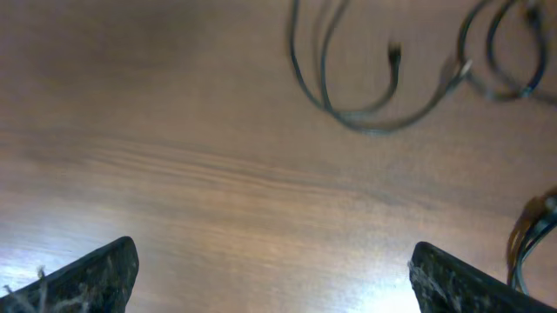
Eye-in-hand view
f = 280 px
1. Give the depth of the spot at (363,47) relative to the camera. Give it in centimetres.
Close to 38.2 cm.
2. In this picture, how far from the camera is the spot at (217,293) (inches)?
14.9 in, roughly.
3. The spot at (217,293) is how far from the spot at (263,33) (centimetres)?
About 36.4 cm.
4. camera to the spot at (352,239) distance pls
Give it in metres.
It's about 0.365 m away.
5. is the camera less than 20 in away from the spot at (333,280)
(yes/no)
yes
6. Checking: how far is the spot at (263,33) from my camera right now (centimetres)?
39.9 cm from the camera.
